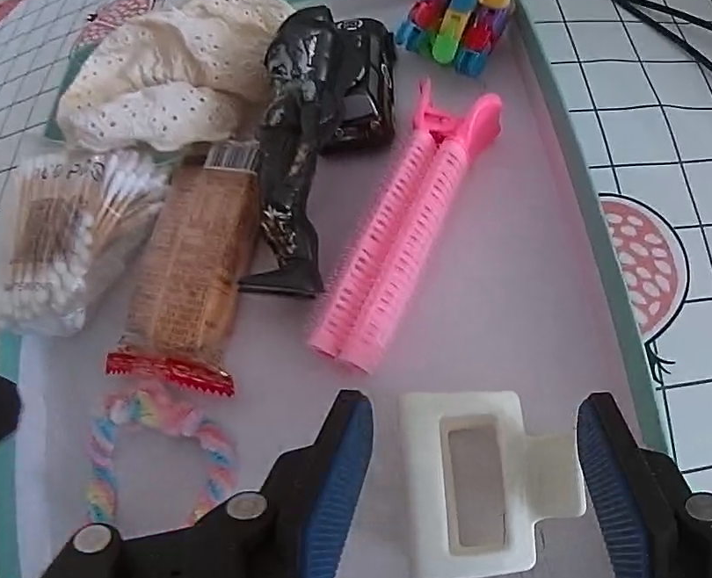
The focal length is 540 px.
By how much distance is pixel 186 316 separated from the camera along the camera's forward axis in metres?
0.17

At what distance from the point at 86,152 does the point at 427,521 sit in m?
0.17

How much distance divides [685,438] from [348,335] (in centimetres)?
11.0

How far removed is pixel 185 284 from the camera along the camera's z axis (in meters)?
0.18

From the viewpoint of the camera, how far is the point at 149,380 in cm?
18.1

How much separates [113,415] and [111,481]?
0.02 metres

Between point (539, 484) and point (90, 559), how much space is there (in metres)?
0.09

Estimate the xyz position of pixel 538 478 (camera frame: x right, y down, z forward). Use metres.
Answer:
(0.040, 0.044, 0.113)

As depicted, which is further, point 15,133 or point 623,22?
point 15,133

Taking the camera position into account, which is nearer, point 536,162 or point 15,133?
point 536,162

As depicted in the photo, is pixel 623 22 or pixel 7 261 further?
pixel 623 22

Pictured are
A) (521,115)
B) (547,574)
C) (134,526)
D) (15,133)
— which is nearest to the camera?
(547,574)

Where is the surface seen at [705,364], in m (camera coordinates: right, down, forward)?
(0.111, 0.026, 0.147)

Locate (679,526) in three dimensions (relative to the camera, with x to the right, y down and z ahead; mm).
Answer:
(46, 37, 65)

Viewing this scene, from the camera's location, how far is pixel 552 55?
0.680ft

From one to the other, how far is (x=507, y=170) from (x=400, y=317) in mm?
67

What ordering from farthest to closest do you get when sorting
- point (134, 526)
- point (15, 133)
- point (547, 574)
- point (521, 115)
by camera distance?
1. point (15, 133)
2. point (521, 115)
3. point (134, 526)
4. point (547, 574)

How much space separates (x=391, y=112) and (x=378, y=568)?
0.533 ft

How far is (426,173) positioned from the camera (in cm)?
17.7

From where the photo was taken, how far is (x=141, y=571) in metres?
0.07

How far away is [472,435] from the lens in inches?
4.82

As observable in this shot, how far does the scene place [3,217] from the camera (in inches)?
7.40

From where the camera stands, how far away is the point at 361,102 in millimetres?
189
